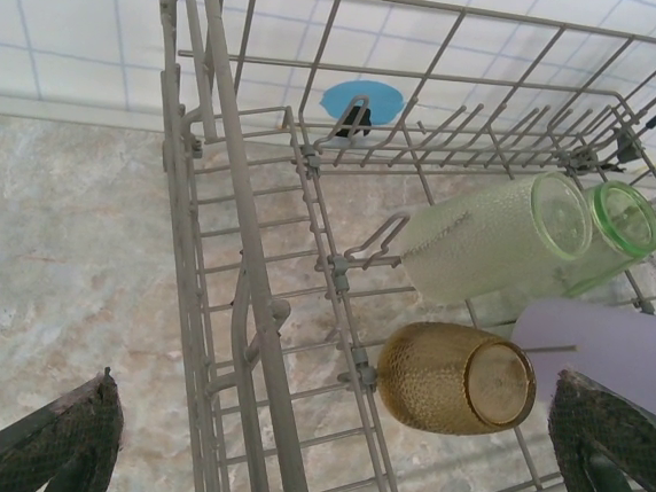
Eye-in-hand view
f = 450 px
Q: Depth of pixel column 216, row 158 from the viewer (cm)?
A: 41.2
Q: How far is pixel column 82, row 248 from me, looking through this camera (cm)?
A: 34.0
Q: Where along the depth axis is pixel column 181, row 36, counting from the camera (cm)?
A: 37.7
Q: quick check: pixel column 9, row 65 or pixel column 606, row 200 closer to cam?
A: pixel column 606, row 200
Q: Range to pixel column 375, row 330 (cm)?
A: 37.4
